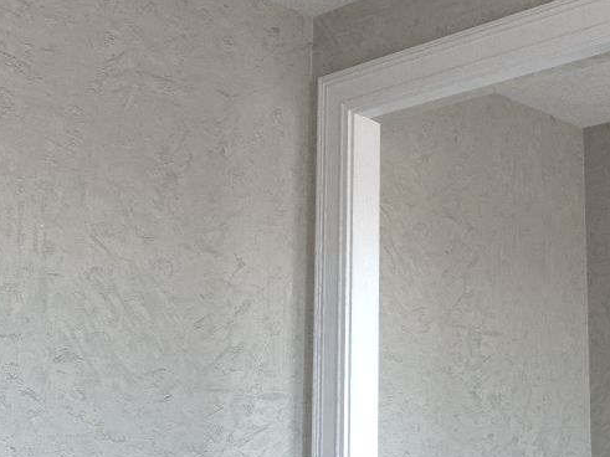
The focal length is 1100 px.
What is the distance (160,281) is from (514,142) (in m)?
2.67

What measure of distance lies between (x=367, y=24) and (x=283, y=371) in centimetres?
161

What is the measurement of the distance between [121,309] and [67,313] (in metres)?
0.23

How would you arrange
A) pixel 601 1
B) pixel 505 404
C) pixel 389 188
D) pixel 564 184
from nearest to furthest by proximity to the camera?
pixel 601 1 → pixel 389 188 → pixel 505 404 → pixel 564 184

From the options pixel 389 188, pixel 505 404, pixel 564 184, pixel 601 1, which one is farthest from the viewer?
pixel 564 184

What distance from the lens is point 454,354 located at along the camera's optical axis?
570 cm

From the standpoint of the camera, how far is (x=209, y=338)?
4625 millimetres

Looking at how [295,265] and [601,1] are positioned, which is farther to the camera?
[295,265]

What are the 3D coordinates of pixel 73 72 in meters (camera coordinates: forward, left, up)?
(4.36, 0.88, 0.60)

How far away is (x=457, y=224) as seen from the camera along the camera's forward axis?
5.87m

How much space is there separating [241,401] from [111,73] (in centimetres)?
145

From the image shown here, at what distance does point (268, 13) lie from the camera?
5.12 m

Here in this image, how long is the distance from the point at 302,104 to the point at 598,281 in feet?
8.09

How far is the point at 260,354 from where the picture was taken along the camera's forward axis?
4797 mm

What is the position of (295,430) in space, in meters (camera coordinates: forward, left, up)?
(4.87, 0.04, -0.90)

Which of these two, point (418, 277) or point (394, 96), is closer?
point (394, 96)

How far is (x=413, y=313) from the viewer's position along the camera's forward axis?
552 cm

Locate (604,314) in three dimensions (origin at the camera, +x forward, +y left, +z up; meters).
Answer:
(6.54, -1.82, -0.52)

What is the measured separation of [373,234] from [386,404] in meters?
0.89

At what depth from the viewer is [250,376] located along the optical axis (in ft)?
15.6

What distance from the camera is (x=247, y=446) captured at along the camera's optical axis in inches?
184

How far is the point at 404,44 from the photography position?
4.84 meters

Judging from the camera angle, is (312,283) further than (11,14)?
Yes
